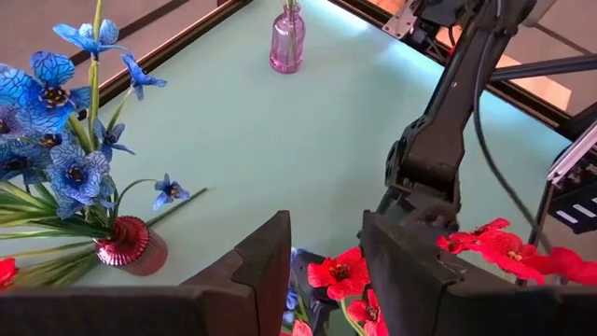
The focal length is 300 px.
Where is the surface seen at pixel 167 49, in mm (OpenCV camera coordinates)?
(-260, -237, 583)

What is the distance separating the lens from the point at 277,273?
0.250 feet

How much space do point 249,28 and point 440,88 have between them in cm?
47.1

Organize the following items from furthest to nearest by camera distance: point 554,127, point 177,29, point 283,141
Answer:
point 177,29
point 554,127
point 283,141

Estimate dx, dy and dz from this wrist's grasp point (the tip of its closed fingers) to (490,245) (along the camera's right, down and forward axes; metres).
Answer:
(0.096, 0.023, 0.059)

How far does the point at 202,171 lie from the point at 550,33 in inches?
121.04

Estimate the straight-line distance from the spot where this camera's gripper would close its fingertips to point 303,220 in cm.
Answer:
37.3

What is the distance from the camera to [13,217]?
0.656 ft

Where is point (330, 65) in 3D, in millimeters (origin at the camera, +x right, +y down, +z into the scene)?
(62, -221, 634)

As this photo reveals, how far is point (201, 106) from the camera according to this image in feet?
1.79

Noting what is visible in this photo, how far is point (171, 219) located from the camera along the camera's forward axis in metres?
0.45

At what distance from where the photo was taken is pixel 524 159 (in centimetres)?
59.0

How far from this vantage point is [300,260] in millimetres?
343

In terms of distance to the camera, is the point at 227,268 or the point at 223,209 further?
the point at 223,209

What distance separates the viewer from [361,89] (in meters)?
0.61

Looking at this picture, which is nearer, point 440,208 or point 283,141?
point 440,208

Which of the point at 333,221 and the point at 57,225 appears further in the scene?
the point at 333,221

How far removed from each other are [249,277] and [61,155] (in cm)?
16.5

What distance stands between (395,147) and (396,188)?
55mm

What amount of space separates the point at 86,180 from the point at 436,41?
71.9 cm

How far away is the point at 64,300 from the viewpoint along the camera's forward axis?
3.4 cm

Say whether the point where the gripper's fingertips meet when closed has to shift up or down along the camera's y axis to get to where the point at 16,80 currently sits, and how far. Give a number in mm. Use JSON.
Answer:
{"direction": "up", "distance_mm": 55}

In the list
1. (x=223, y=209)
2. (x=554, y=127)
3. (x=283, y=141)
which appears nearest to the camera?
(x=223, y=209)

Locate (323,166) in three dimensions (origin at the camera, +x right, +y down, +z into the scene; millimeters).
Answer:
(38, -7, 525)

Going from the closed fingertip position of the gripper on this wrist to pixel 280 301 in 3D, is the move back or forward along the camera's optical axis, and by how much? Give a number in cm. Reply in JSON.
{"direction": "back", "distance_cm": 2.9}

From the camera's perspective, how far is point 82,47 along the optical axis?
6.75 inches

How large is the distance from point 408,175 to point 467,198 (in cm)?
26.7
